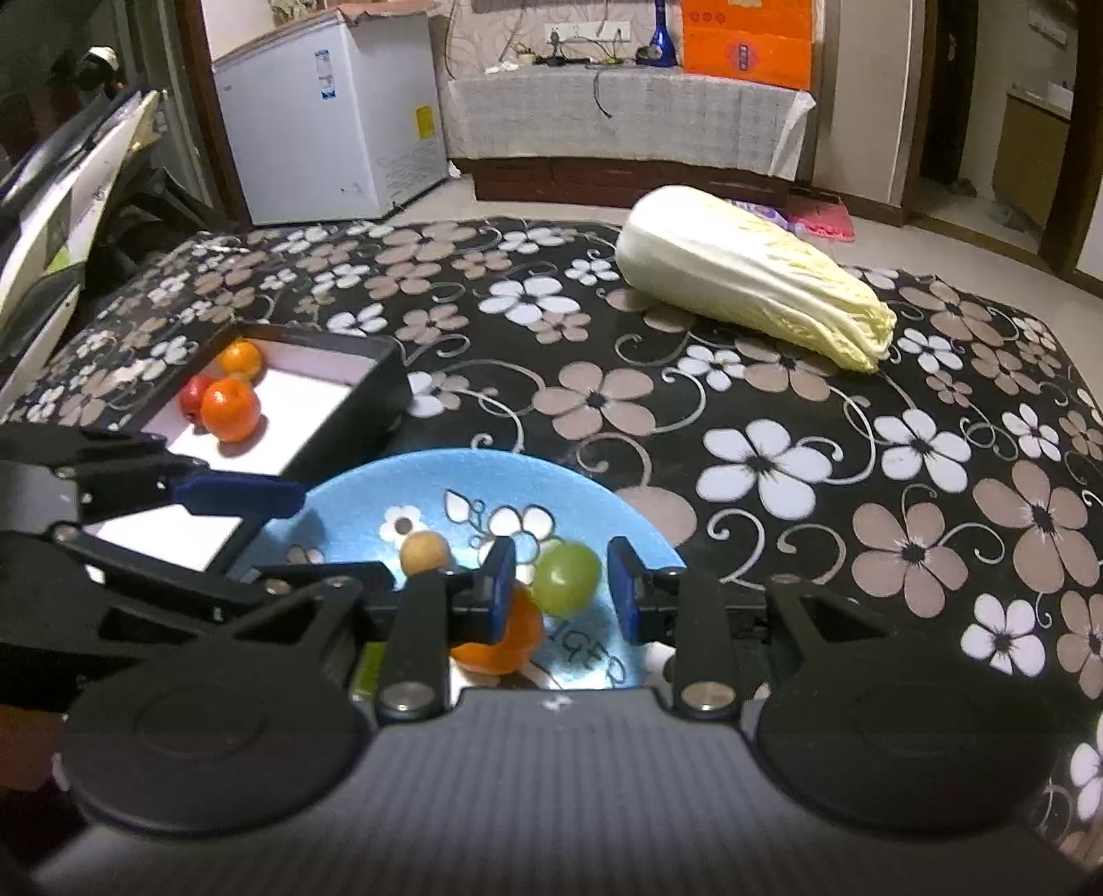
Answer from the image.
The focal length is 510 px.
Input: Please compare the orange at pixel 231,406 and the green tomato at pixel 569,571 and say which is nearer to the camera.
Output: green tomato
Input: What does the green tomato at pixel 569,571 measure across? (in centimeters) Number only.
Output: 2
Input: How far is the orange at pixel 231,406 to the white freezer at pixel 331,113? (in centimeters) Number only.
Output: 177
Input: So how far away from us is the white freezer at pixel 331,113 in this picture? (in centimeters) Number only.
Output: 148
